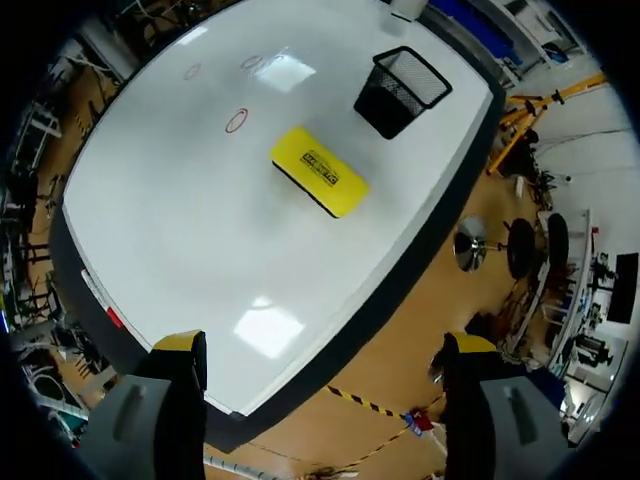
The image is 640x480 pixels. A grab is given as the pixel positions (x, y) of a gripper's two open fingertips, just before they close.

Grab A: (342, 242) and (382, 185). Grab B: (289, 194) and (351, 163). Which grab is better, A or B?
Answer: B

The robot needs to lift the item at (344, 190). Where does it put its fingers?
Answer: [[294, 197], [337, 154]]

